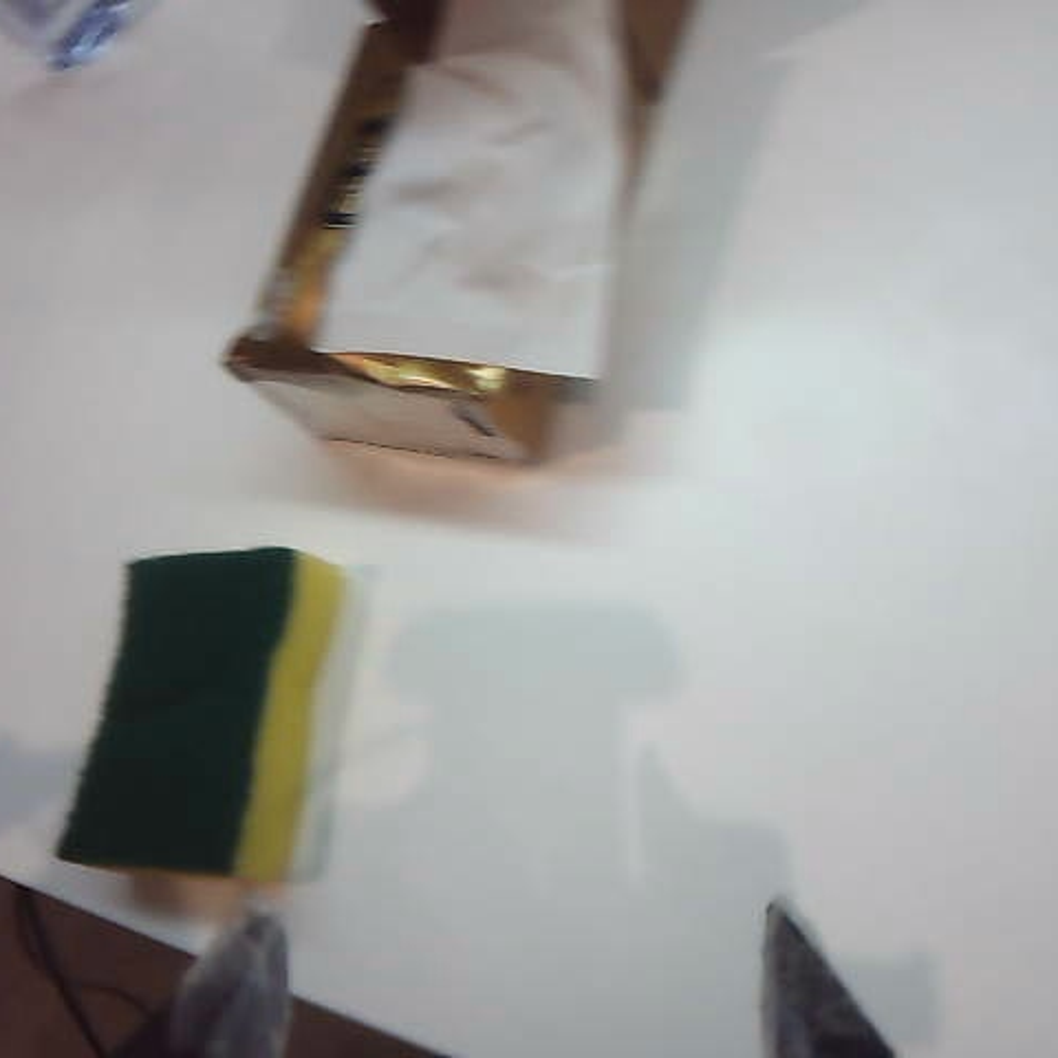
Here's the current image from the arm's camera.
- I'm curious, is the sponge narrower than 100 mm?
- Yes
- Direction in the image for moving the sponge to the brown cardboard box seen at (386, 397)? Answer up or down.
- Up
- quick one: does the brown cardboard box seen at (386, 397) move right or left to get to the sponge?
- Left
